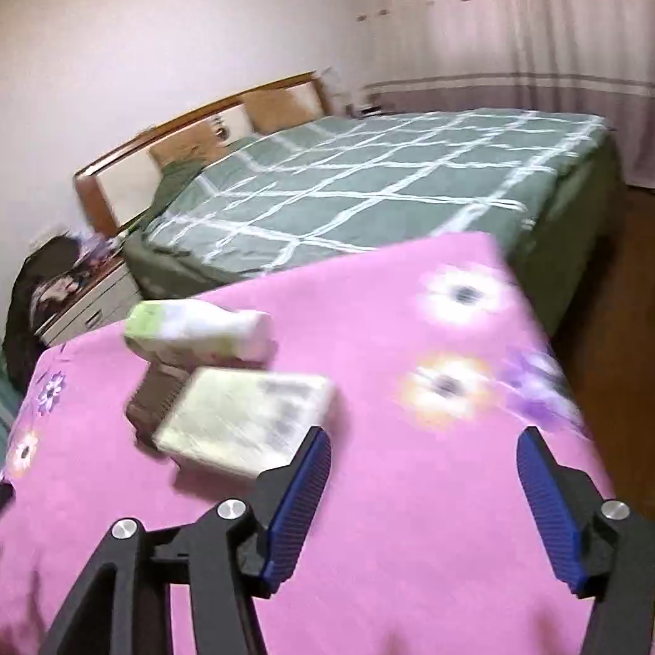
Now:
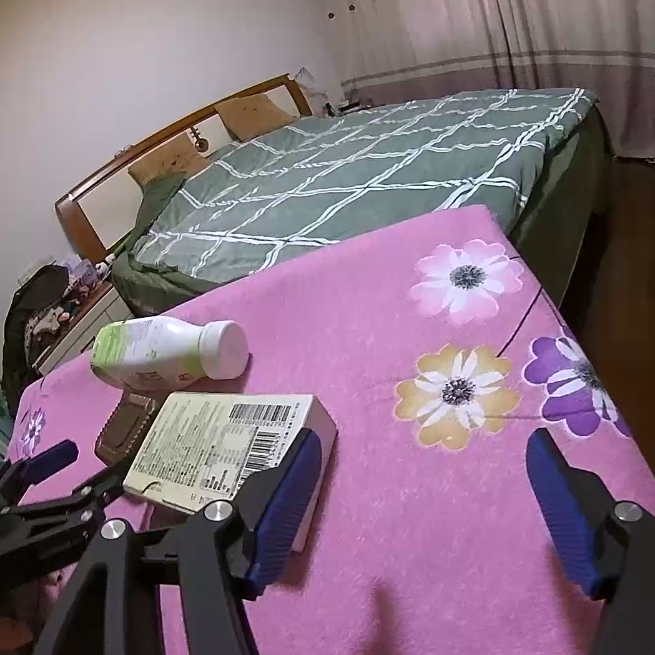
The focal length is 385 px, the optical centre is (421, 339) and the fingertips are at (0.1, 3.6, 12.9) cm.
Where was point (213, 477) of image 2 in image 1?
[246, 438]
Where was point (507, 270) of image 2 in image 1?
[502, 292]
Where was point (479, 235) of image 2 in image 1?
[482, 259]
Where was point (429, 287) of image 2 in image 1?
[432, 300]
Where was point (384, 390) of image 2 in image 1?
[388, 381]
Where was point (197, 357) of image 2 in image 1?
[230, 339]
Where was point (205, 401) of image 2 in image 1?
[235, 376]
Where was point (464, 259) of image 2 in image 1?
[465, 279]
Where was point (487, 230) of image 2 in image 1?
[490, 255]
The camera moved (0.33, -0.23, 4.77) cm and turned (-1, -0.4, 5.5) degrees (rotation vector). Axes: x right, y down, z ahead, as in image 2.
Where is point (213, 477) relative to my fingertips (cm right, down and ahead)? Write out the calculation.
Match in image 1: (246, 438)
Lens distortion: too large to triangulate
Estimated depth ≈ 15.4 cm
Right of the camera ≈ -9.8 cm
Down from the camera ≈ 6.5 cm
From the fingertips = (right, down, depth) - fingertips = (-9.8, 6.5, 15.4) - (0.1, 3.6, 12.9) = (-9.9, 2.9, 2.5) cm
Between the fingers? no
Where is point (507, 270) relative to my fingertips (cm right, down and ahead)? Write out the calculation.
Match in image 1: (502, 292)
Lens distortion: small
With the camera's turn undone = (502, 292) rotated by (1, 0.4, -5.5) degrees = (500, 277)
Shift in x = 500 - 507 = -7 px, too small to triangulate
Estimated depth ≈ 24.2 cm
Right of the camera ≈ 5.6 cm
Down from the camera ≈ -4.5 cm
From the fingertips = (right, down, depth) - fingertips = (5.6, -4.5, 24.2) - (0.1, 3.6, 12.9) = (5.5, -8.1, 11.3) cm
Between the fingers? no
